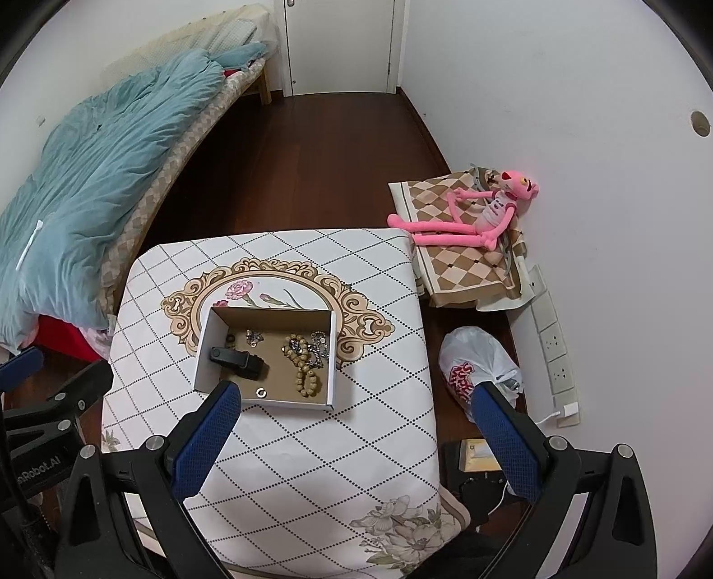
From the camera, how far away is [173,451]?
60 mm

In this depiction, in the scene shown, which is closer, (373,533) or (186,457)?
(186,457)

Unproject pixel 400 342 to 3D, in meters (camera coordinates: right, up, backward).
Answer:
(0.066, -0.078, -0.403)

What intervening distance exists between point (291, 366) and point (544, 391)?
2.194 ft

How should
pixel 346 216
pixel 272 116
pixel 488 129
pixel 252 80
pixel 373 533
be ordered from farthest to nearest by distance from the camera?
pixel 272 116 → pixel 252 80 → pixel 346 216 → pixel 488 129 → pixel 373 533

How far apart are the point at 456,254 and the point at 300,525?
749mm

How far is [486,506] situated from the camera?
564mm

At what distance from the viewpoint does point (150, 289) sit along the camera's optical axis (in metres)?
0.439

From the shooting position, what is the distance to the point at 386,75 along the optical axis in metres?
1.768

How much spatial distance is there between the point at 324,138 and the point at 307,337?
1.459 meters

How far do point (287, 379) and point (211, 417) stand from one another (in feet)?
0.992

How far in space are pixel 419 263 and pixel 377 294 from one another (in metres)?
0.359

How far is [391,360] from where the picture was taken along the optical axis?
0.389 meters

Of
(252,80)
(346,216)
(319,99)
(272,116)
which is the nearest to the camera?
(346,216)

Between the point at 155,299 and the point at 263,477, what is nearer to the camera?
the point at 263,477

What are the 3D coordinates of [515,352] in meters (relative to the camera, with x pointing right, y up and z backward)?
(0.505, -0.195, -0.764)

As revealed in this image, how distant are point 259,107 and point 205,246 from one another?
1.950 meters

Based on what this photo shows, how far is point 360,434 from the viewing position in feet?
1.098

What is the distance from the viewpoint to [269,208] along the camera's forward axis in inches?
45.82

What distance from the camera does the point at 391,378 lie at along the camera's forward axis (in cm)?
37.6

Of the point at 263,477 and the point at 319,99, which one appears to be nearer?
the point at 263,477

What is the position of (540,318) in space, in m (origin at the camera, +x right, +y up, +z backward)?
(0.505, -0.073, -0.641)

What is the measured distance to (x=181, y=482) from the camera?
0.055m
